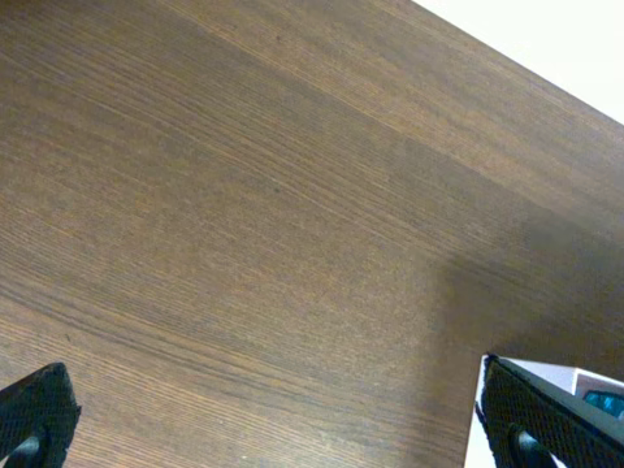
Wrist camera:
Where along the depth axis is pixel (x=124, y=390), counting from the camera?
0.295 metres
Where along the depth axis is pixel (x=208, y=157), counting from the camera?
0.348 metres
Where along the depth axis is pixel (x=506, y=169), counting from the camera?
0.448 metres
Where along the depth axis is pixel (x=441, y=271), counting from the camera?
0.401 metres
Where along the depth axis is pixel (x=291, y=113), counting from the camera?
0.381 metres
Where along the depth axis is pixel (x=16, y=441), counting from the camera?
0.071 metres
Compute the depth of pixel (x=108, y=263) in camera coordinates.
0.308 metres
